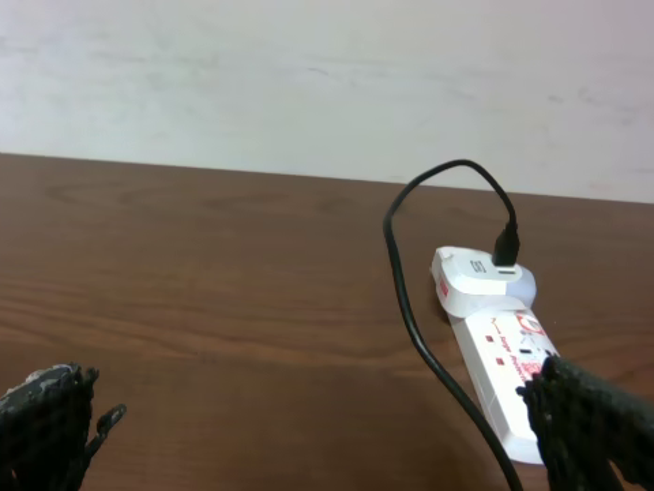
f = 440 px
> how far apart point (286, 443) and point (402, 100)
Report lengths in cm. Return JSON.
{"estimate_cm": 44.1}
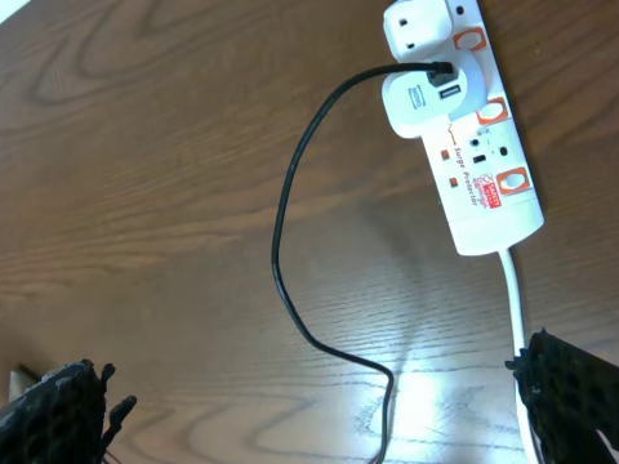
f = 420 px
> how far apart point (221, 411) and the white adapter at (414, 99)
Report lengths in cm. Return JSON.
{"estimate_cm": 39.1}
